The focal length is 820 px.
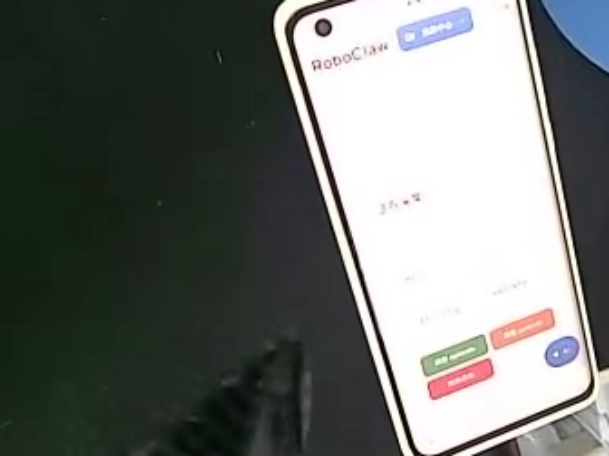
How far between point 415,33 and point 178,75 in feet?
0.233

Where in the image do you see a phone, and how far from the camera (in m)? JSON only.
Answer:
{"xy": [435, 194], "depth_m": 0.261}

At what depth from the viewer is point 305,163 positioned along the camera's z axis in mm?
254

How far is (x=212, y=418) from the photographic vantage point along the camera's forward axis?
11.2 centimetres

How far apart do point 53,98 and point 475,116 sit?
0.124 meters

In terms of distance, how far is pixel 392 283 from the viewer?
26.6cm

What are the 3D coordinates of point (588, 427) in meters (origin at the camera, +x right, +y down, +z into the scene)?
(0.291, 0.206, 0.818)

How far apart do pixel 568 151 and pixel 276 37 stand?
10.7cm

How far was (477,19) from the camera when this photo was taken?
250 millimetres

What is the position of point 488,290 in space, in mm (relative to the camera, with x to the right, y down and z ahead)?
(62, 21, 272)

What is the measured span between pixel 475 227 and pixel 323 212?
0.051 m

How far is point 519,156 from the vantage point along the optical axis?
26.4 cm

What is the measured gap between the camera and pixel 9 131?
236 millimetres

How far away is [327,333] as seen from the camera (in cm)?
27.0

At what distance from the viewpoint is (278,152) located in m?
0.252
